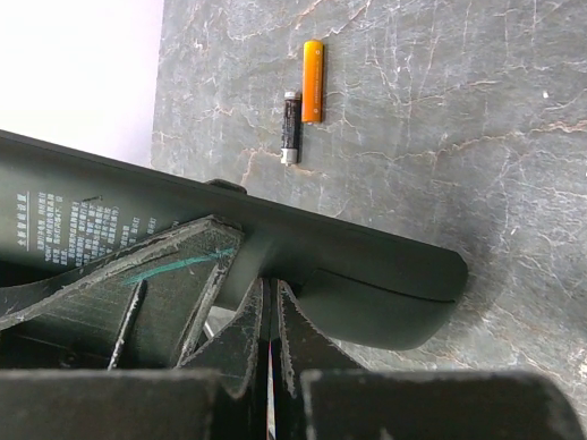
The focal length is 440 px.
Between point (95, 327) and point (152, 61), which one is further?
point (152, 61)

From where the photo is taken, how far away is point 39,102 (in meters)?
0.52

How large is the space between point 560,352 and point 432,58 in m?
0.12

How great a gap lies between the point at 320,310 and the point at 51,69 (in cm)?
51.0

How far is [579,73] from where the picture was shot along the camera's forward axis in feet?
0.45

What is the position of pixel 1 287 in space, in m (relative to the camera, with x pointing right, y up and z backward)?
(-0.100, -0.023, -0.145)

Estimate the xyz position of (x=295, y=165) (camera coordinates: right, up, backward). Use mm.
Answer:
(1, 33, -273)

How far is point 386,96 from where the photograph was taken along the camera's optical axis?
0.675 feet

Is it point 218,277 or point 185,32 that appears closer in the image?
point 218,277

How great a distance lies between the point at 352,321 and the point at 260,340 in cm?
7.5

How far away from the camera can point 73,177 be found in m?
0.13

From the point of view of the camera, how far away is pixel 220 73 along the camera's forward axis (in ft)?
1.20

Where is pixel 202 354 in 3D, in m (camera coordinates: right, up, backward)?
(-0.018, -0.026, -0.085)

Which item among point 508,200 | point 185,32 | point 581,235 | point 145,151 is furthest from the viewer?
point 145,151

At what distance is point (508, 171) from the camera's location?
156 mm

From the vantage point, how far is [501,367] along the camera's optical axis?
6.26 inches

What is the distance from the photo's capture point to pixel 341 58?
0.23 m

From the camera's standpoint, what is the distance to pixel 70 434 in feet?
0.10

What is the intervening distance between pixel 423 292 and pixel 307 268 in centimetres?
4.3

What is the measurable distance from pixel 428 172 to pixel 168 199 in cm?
10.9

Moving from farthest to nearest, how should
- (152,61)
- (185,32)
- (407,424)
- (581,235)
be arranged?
(152,61) > (185,32) > (581,235) > (407,424)

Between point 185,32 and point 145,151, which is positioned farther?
point 145,151

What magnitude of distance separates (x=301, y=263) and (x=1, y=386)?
117 mm
